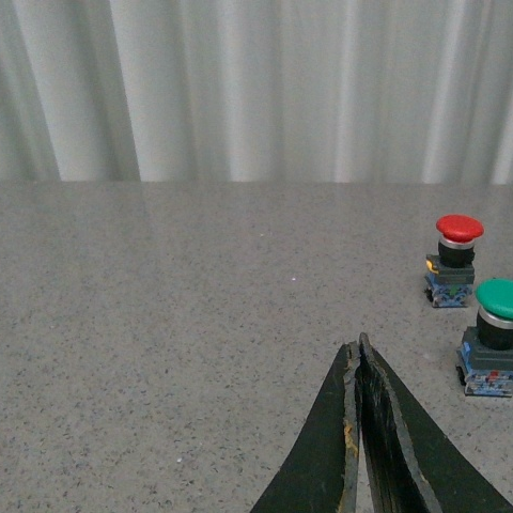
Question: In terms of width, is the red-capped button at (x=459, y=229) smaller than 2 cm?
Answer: nope

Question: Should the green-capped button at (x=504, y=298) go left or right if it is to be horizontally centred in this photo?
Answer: left

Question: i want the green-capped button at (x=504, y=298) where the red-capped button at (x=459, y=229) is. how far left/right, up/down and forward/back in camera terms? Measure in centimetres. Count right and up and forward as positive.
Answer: 0.0, 4.9, 8.1

